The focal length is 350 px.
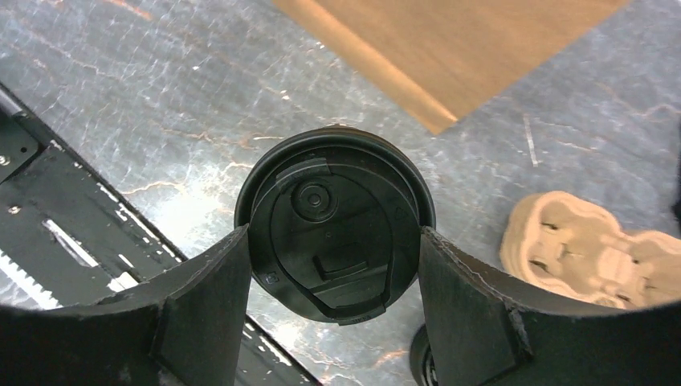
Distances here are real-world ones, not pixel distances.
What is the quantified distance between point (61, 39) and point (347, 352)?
0.482 metres

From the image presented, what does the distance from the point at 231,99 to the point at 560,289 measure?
1.340 feet

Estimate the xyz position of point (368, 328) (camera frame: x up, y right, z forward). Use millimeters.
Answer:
(-153, 34, 396)

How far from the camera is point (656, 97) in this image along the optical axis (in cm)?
46.7

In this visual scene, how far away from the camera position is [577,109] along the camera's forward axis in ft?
1.485

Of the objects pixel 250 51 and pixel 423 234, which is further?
pixel 250 51

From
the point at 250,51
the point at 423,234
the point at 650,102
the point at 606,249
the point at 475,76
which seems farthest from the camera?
the point at 650,102

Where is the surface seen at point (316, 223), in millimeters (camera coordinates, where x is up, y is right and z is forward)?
(-12, -9, 136)

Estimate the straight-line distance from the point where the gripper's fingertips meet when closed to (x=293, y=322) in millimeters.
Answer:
274

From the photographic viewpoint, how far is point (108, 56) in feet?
1.300

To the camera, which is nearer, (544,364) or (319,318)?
(544,364)

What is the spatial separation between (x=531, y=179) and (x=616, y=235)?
10.9cm

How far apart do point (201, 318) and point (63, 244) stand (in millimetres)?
378

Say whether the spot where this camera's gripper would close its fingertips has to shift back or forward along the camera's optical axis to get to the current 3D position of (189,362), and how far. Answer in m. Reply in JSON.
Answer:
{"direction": "back", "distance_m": 0.067}

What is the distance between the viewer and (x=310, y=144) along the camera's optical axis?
0.135m

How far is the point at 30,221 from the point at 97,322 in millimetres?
428

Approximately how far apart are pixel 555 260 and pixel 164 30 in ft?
1.717

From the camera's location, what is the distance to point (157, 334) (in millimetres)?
68

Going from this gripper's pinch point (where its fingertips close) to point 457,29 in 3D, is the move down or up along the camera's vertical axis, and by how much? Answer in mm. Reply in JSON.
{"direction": "up", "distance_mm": 139}

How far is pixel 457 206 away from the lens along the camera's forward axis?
0.422 meters

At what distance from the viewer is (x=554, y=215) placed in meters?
0.375

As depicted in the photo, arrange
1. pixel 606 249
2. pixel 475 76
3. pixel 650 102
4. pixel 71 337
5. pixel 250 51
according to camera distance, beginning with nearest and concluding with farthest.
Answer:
pixel 71 337 → pixel 475 76 → pixel 606 249 → pixel 250 51 → pixel 650 102

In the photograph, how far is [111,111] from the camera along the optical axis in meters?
0.390

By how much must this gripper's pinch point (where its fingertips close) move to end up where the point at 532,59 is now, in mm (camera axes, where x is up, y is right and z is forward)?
(110, 136, 90)

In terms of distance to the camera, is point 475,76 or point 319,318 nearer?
point 319,318

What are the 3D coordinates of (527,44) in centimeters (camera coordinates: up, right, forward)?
(9.9, 12.5, 22.9)

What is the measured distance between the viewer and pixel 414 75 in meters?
0.352
